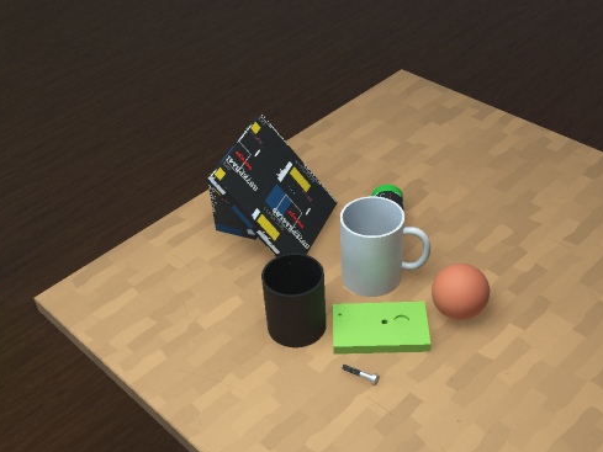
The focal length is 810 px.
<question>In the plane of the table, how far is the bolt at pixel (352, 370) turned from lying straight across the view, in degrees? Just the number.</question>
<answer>30</answer>
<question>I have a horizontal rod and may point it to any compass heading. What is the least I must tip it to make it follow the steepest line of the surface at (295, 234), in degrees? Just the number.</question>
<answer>50</answer>
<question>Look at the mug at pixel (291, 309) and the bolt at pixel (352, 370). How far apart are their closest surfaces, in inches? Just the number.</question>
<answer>2.3</answer>
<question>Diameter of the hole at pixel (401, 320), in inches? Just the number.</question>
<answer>0.8</answer>
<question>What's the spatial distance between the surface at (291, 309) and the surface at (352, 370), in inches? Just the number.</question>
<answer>4.2</answer>
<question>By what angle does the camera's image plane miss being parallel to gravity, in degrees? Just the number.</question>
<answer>40</answer>
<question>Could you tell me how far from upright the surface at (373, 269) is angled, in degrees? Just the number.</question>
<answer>0</answer>
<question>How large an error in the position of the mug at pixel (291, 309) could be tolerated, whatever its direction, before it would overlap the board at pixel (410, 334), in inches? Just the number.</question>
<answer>0.3</answer>
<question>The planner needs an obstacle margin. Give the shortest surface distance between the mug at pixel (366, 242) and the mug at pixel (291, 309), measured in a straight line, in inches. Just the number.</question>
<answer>2.2</answer>
